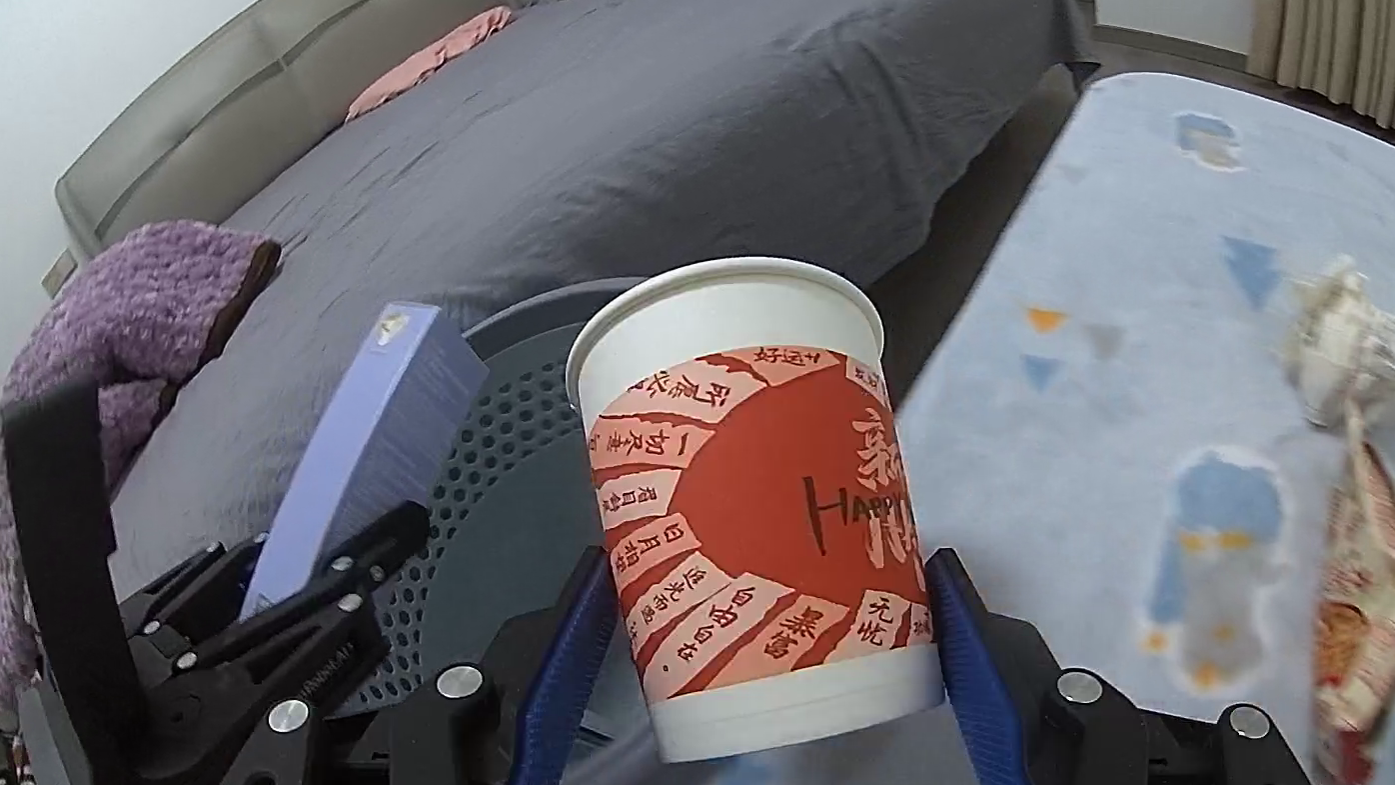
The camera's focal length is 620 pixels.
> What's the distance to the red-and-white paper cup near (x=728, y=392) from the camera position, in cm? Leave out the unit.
10.1
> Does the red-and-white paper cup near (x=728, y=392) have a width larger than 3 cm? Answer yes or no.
Yes
